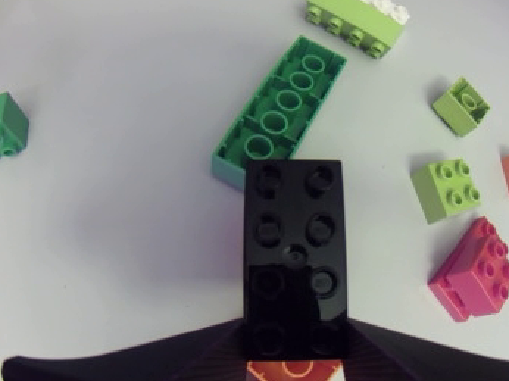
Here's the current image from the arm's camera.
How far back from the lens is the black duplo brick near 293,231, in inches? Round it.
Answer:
I'd estimate 4 in.
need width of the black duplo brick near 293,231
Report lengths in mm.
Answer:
Around 32 mm, I'd say.
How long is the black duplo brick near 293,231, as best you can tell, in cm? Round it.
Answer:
I'd guess 6 cm.
